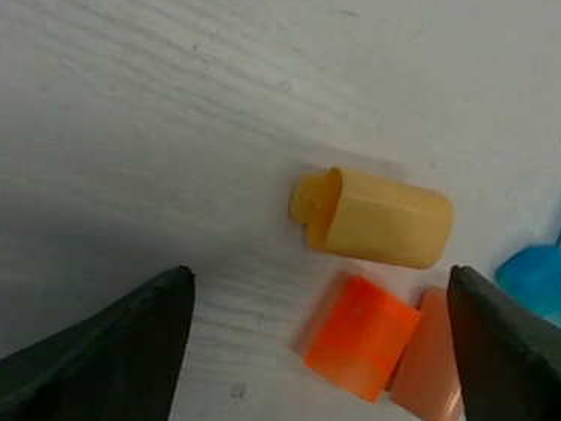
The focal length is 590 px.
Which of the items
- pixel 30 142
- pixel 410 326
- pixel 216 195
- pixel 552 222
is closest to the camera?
pixel 30 142

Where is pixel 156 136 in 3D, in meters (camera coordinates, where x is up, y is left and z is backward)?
(0.018, 0.029, -0.145)

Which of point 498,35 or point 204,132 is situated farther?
point 498,35

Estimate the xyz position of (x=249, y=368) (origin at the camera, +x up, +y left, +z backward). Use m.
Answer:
(-0.044, 0.008, -0.171)

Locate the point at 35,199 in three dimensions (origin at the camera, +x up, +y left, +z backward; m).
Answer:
(0.003, 0.053, -0.137)

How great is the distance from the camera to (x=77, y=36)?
13.3 centimetres

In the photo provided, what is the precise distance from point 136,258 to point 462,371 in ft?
0.267

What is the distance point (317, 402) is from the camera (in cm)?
18.4

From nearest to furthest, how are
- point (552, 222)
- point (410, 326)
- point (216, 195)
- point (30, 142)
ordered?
point (30, 142)
point (216, 195)
point (410, 326)
point (552, 222)

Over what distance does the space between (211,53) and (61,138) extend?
0.131ft

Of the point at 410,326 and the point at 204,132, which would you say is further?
the point at 410,326

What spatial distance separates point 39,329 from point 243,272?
1.97 inches

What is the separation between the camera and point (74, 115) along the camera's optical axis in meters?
0.136

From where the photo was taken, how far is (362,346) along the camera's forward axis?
0.555ft

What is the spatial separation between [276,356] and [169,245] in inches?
1.89

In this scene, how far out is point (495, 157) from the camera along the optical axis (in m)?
0.196

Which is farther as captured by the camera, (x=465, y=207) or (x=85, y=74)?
(x=465, y=207)

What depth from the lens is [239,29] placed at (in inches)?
5.82

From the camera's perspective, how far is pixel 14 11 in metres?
0.127

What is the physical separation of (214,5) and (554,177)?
0.468ft

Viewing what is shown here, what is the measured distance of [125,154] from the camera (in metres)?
0.143

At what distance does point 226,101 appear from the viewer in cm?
15.1
